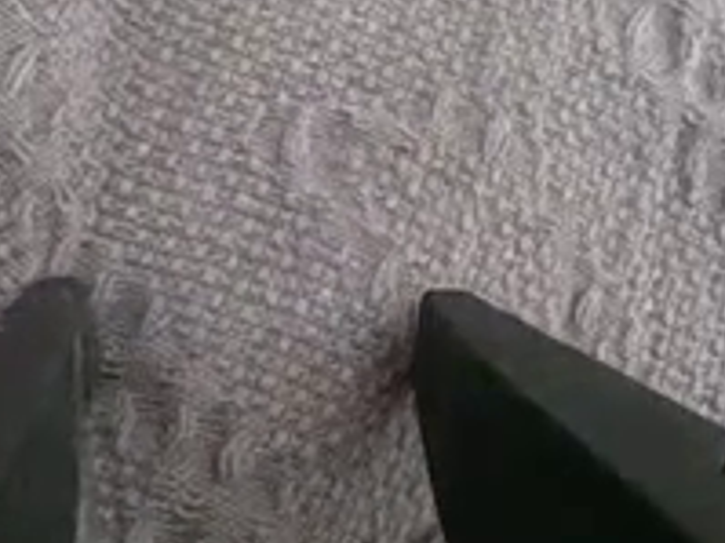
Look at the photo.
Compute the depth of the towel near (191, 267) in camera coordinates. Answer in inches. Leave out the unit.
4.4
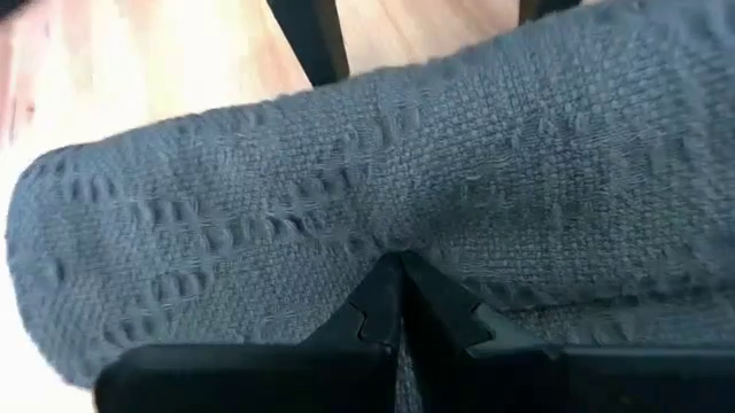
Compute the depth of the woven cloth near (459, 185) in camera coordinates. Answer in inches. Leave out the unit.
3.9
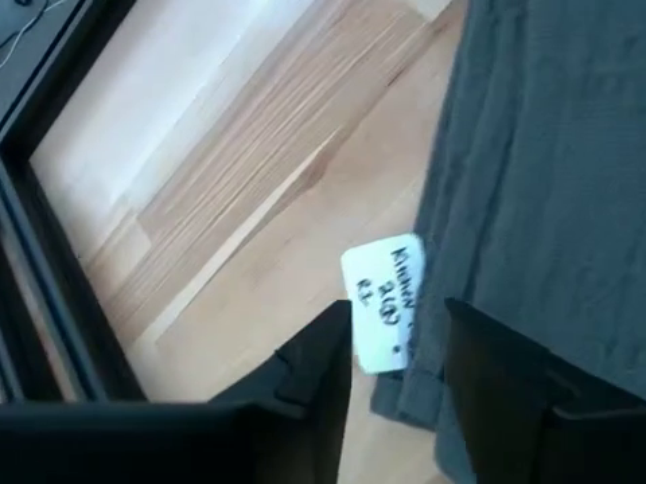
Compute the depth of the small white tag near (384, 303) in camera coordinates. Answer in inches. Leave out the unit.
6.8
